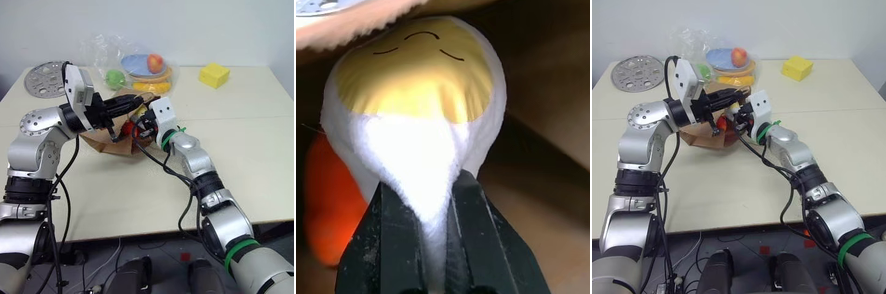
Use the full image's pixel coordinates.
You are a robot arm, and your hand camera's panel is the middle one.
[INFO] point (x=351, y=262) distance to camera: 64 mm.
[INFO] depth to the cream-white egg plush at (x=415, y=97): 82 mm.
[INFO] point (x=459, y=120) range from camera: 84 mm.
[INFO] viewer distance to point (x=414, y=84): 84 mm.
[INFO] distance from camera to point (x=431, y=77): 85 mm.
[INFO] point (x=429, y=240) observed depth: 73 mm.
